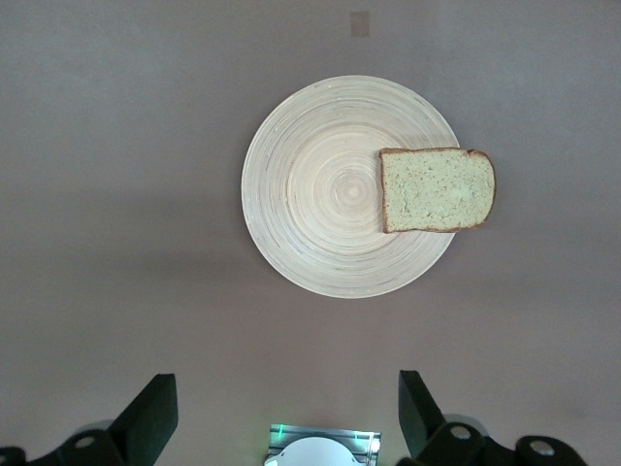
### I'd like to know the width of the bread. Report lengths in meters. No need to be exact.
About 0.14 m.

